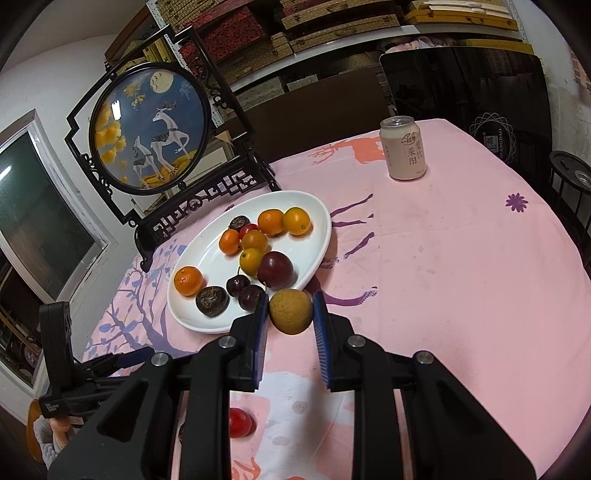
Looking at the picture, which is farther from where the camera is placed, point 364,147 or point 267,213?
point 364,147

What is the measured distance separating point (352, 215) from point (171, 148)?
400mm

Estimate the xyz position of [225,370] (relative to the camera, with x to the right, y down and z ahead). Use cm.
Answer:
(-2.3, 4.4, 6.6)

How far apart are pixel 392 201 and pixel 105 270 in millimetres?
1461

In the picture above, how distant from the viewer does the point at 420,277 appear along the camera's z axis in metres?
0.192

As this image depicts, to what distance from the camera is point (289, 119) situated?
40.42 inches

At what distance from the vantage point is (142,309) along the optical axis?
359 millimetres

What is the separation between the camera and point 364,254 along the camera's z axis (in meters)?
0.245

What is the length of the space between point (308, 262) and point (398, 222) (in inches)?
4.72

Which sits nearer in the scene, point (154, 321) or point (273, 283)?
point (273, 283)

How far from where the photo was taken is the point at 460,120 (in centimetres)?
99.3

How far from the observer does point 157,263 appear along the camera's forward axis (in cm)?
47.5

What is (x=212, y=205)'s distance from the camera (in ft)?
1.798

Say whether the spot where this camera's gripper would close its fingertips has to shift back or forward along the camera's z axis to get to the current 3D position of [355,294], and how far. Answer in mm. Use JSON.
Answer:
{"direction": "forward", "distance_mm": 86}

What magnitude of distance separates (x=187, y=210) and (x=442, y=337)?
0.543 meters

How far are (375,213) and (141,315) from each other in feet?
1.438

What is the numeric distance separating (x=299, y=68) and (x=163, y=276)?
110.1 cm

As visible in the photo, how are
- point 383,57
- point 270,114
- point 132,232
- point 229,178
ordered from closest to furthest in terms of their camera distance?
point 229,178 → point 383,57 → point 270,114 → point 132,232

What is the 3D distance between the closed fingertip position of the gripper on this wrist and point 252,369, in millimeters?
64

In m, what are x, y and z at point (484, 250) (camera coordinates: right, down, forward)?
(0.195, 0.010, 0.170)

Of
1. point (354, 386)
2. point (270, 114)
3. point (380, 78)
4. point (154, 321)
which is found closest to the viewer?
point (354, 386)

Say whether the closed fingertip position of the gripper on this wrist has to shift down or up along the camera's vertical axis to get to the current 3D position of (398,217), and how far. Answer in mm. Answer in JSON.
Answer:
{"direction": "up", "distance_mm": 66}

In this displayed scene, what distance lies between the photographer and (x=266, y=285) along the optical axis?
9.61 inches

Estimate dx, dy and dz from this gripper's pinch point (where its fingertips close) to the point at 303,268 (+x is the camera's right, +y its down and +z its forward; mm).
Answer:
(12, -4, 133)

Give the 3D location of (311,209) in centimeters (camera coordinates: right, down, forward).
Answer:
(2.6, -4.4, 31.7)

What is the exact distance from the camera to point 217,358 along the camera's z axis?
0.220 feet

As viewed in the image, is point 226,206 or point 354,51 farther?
point 354,51
